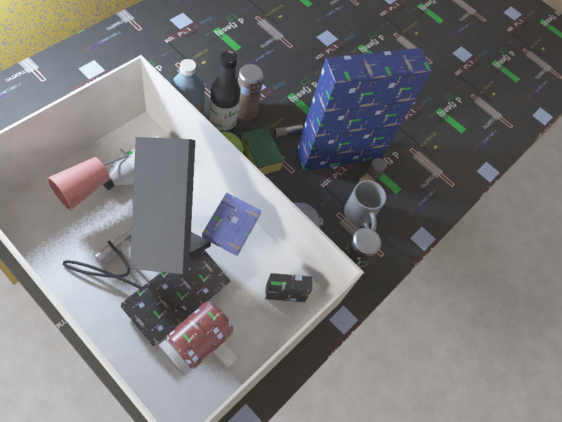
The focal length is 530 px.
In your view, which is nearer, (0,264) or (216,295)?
(216,295)

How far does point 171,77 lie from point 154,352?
63.8 centimetres

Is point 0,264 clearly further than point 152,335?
Yes

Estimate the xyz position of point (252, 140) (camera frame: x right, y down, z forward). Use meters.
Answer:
(-0.061, -0.152, 1.151)

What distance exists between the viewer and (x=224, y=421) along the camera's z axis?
3.006ft

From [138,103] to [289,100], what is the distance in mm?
351

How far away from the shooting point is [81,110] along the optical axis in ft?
3.37

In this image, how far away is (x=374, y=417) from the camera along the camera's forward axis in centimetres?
185.0

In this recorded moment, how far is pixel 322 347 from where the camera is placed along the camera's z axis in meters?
1.00

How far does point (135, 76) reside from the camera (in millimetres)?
1073

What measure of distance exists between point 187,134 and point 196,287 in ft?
1.05

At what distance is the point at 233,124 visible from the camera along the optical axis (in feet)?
3.77

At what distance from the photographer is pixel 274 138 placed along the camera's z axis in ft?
3.97

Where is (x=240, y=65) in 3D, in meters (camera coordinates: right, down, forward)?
(-0.098, -0.353, 1.296)

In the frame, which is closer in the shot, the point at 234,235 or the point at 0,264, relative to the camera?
the point at 234,235

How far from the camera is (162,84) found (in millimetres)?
1040

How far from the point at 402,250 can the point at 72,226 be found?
67.1cm

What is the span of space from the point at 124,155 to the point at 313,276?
0.44 metres

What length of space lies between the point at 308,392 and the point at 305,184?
97.4 centimetres

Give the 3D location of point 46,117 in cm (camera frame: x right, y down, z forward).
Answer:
(-42.7, -16.9, 97.0)

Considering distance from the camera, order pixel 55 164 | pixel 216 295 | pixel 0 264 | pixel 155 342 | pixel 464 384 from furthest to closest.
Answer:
pixel 464 384 > pixel 0 264 > pixel 55 164 > pixel 216 295 > pixel 155 342

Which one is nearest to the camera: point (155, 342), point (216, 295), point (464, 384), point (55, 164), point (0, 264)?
point (155, 342)

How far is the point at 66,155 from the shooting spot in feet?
3.59
